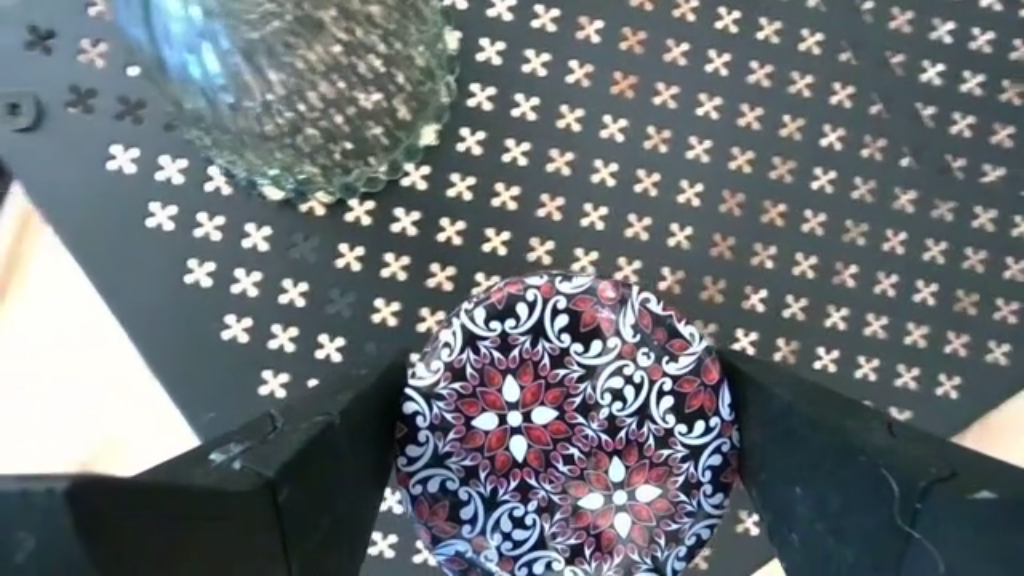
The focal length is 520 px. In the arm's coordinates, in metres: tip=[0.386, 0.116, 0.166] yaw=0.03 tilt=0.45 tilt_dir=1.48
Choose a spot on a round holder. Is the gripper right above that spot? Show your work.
Round holder: at (570, 424)
Where the gripper would land: (563, 384)
Offset right in the image ≈ -0.001 m
Offset up in the image ≈ -0.006 m
Image right, in the arm's axes = (cos(yaw), sin(yaw)) = (cos(0.03), sin(0.03)) = (1.000, 0.030)
Image up, in the arm's axes = (-sin(yaw), cos(yaw)) = (-0.030, 1.000)
Move = offset right × image right + offset up × image up = -0.001 × (1.000, 0.030) + (-0.006) × (-0.030, 1.000) = (-0.001, -0.006) m
New position = tip + move = (0.386, 0.116) + (-0.001, -0.006) = (0.385, 0.110) m
Distance to move = √((-0.001)² + (-0.006)²) = 0.006 m
Lined up (within 0.02 m)? 0.006 < 0.02, so yes
